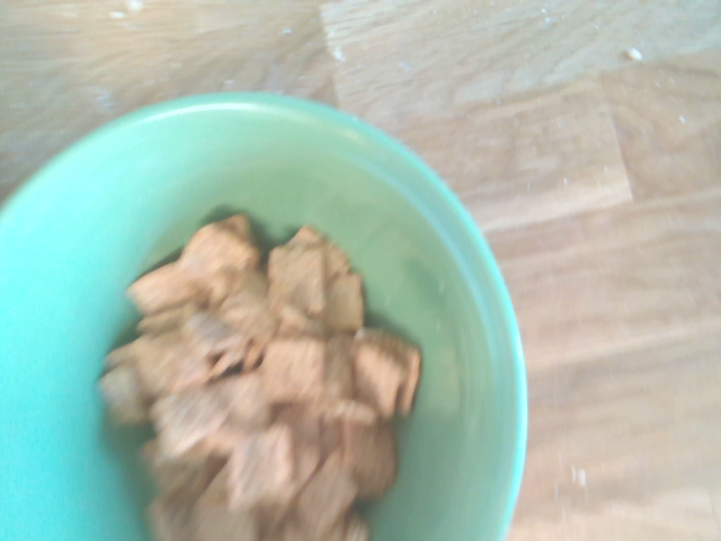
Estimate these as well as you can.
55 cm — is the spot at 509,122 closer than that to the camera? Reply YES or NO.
YES
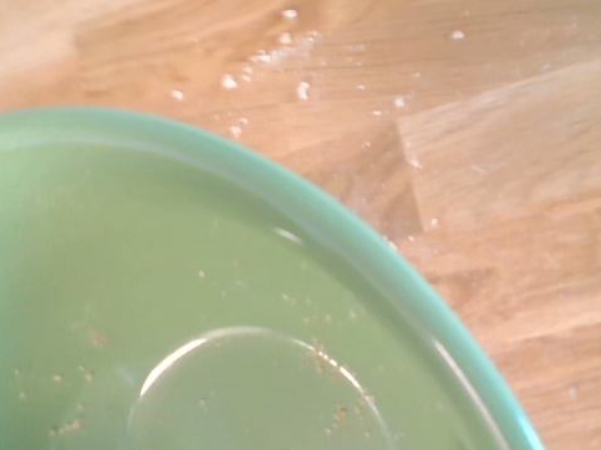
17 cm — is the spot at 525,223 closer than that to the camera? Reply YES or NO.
NO
